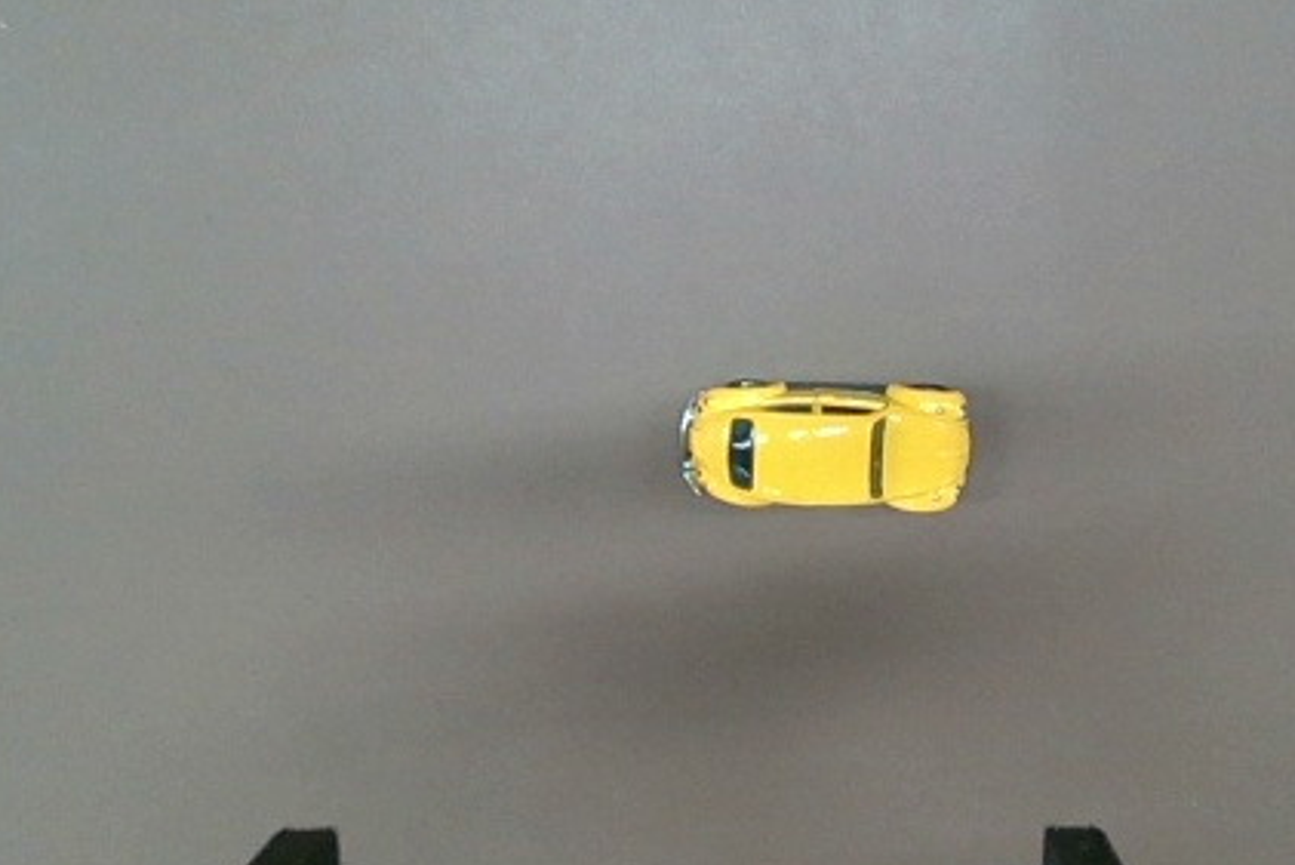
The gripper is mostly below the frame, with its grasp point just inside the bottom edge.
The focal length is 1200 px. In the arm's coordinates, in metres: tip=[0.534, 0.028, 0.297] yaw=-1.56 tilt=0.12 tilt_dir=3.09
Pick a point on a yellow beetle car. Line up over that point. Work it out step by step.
Yellow beetle car: at (755, 441)
Going straight down, the gripper lands at: (746, 414)
Offset right in the image ≈ 0.003 m
Offset up in the image ≈ -0.009 m
Image right, in the arm's axes = (cos(yaw), sin(yaw)) = (cos(-1.56), sin(-1.56)) = (0.011, -1.000)
Image up, in the arm's axes = (-sin(yaw), cos(yaw)) = (1.000, 0.011)
Move = offset right × image right + offset up × image up = 0.003 × (0.011, -1.000) + (-0.009) × (1.000, 0.011) = (-0.009, -0.003) m
New position = tip + move = (0.534, 0.028) + (-0.009, -0.003) = (0.525, 0.025) m
Distance to move = √((-0.009)² + (-0.003)²) = 0.009 m
Lined up already (within 0.02 m)? 0.009 < 0.02, so yes
